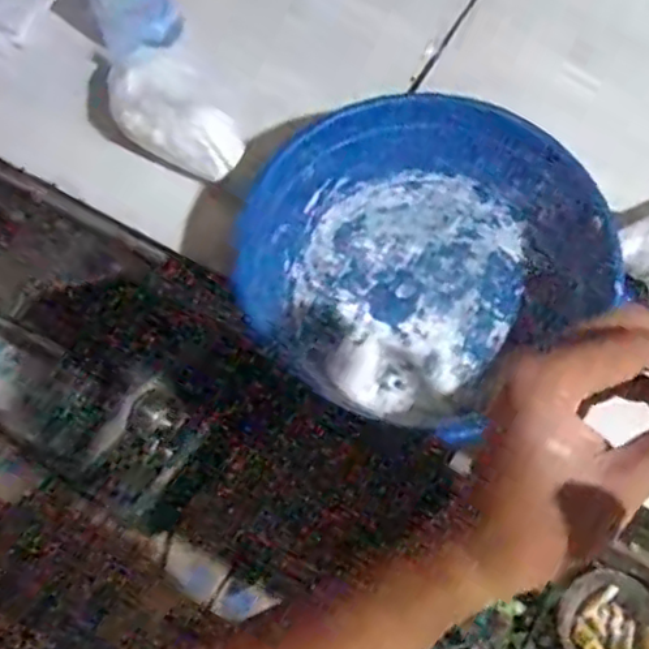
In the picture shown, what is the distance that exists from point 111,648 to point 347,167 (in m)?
0.37

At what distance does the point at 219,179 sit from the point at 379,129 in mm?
133

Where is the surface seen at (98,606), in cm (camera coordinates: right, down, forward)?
(-10.8, 13.9, 40.6)

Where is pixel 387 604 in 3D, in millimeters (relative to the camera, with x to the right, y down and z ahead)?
(38, 164, 463)

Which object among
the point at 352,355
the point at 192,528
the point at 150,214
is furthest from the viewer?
the point at 150,214

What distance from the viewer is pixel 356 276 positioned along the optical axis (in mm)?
634

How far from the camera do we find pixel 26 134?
31.91 inches

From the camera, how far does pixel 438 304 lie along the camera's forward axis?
62.0 centimetres

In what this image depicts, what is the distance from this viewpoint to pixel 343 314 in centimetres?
62.5

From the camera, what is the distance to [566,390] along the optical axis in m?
0.31

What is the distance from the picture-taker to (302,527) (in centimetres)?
46.9

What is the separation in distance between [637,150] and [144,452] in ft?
1.73

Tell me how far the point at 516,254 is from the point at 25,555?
41.4 cm

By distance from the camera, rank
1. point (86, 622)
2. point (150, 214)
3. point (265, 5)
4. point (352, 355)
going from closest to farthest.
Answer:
point (86, 622) → point (352, 355) → point (265, 5) → point (150, 214)

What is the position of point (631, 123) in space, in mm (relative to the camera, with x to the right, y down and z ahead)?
(286, -187, 722)

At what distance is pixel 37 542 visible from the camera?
1.277ft

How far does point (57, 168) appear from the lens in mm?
829

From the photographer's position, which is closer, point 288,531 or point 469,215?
point 288,531

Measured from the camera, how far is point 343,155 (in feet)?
2.00

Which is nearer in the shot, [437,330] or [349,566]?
[349,566]

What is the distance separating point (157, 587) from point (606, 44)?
0.61m

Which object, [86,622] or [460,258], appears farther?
[460,258]

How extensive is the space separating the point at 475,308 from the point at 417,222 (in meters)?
0.09
